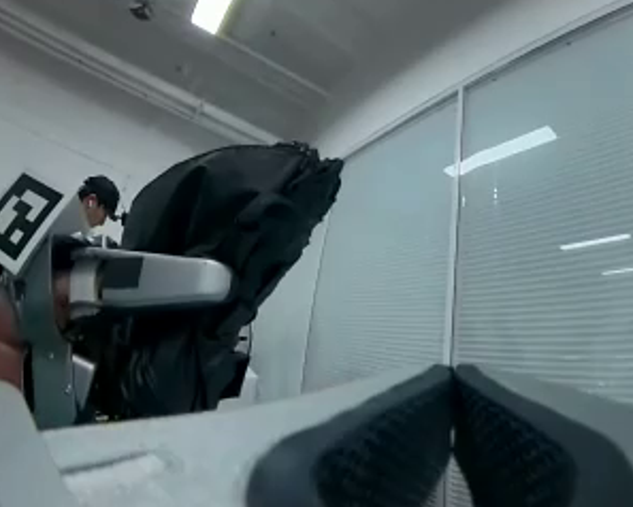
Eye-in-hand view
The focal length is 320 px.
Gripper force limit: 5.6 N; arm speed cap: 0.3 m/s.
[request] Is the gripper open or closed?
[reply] Closed, fingertips together
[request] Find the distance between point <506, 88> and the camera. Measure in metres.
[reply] Approximately 1.06 meters.
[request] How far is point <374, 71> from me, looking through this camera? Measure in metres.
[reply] Approximately 2.28 meters.
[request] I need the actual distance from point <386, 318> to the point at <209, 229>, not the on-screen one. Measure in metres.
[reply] Approximately 1.27 meters.
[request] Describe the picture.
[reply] A low view past dark gripper fingers shows a pale surface, a large black-covered object beside a grey mechanical part, a person in a dark cap, and glass panels with blinds under a lit ceiling.
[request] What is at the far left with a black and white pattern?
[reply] It is a square printed marker, like a fiducial tag.
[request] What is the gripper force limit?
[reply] The gripper force limit is 5.6 N.
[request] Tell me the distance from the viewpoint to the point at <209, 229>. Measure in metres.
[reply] Approximately 0.23 meters.
